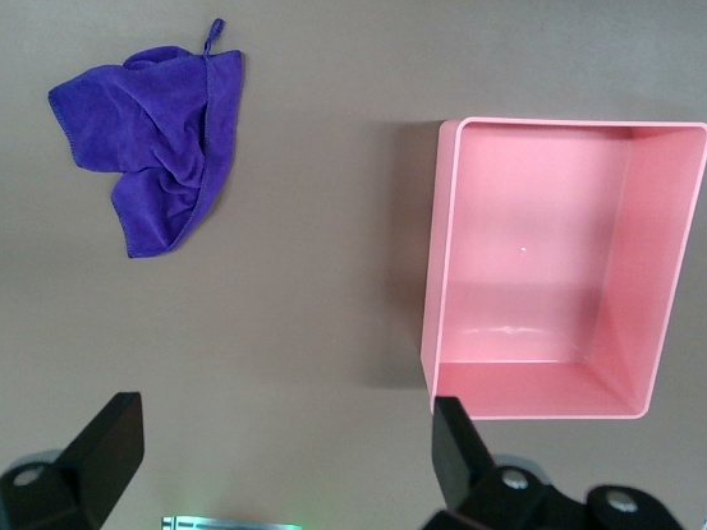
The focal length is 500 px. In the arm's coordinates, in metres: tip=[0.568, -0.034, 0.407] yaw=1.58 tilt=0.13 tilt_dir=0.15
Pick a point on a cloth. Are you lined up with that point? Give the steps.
Cloth: at (156, 147)
Where the gripper would land: (305, 189)
Gap right in the picture ≈ -0.159 m
Gap up in the picture ≈ 0.051 m
Picture right, in the arm's axes = (cos(yaw), sin(yaw)) = (cos(1.58), sin(1.58)) = (-0.009, 1.000)
Picture up, in the arm's axes = (-sin(yaw), cos(yaw)) = (-1.000, -0.009)
Move = gap right × picture right + gap up × picture up = -0.159 × (-0.009, 1.000) + 0.051 × (-1.000, -0.009) = (-0.050, -0.159) m
Target = tip + move = (0.568, -0.034) + (-0.050, -0.159) = (0.518, -0.193) m
Length of the move = √((-0.050)² + (-0.159)²) = 0.167 m
Lined up (within 0.02 m)? 0.167 ≥ 0.02, so no
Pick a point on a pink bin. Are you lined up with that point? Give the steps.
Pink bin: at (444, 249)
Where the gripper would land: (305, 189)
Gap right in the picture ≈ 0.143 m
Gap up in the picture ≈ -0.052 m
Picture right, in the arm's axes = (cos(yaw), sin(yaw)) = (cos(1.58), sin(1.58)) = (-0.009, 1.000)
Picture up, in the arm's axes = (-sin(yaw), cos(yaw)) = (-1.000, -0.009)
Move = gap right × picture right + gap up × picture up = 0.143 × (-0.009, 1.000) + (-0.052) × (-1.000, -0.009) = (0.051, 0.143) m
Target = tip + move = (0.568, -0.034) + (0.051, 0.143) = (0.619, 0.109) m
Length of the move = √(0.051² + 0.143²) = 0.152 m
Lined up (within 0.02 m)? 0.152 ≥ 0.02, so no
